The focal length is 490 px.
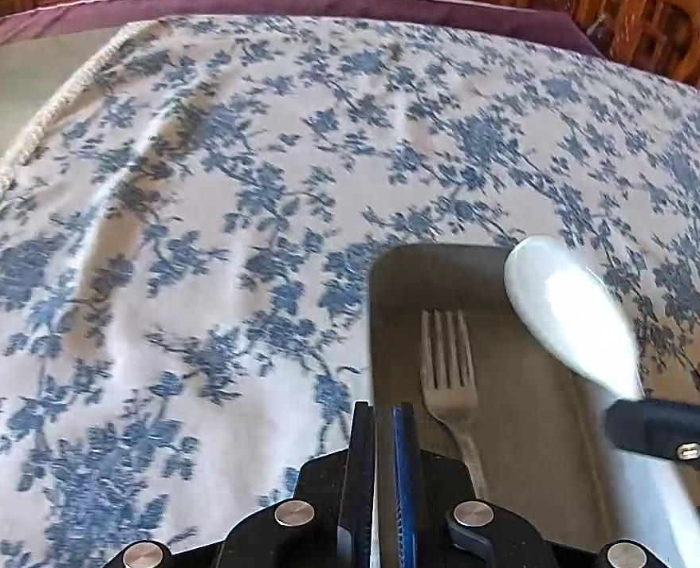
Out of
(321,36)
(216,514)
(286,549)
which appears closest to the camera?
(286,549)

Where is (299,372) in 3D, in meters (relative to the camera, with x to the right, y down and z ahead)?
(-0.026, 0.045, 0.245)

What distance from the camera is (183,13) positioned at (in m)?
0.917

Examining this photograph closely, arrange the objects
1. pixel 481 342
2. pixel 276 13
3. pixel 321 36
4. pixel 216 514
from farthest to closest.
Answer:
pixel 276 13
pixel 321 36
pixel 481 342
pixel 216 514

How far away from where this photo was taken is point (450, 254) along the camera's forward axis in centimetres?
23.7

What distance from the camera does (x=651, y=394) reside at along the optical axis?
24.5 centimetres

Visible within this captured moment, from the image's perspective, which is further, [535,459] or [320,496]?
[535,459]

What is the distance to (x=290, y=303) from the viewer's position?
274mm

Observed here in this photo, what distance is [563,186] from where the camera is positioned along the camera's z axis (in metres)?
0.364

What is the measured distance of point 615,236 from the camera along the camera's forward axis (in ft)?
1.093

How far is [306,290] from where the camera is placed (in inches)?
11.05

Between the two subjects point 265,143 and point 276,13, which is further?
point 276,13

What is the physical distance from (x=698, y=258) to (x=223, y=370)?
1.206ft

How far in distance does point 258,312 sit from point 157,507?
0.118 metres

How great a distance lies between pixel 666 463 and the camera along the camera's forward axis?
151 millimetres

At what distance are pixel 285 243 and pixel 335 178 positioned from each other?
75mm

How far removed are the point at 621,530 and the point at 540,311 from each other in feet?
0.403

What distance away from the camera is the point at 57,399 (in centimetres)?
22.3

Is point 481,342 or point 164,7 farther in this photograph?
point 164,7

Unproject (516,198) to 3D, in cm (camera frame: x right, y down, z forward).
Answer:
(12.5, -6.5, 35.2)

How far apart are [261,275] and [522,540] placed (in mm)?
237

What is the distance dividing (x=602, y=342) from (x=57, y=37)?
0.762 meters

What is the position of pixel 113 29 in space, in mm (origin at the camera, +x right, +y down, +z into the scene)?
(-335, -354, 559)
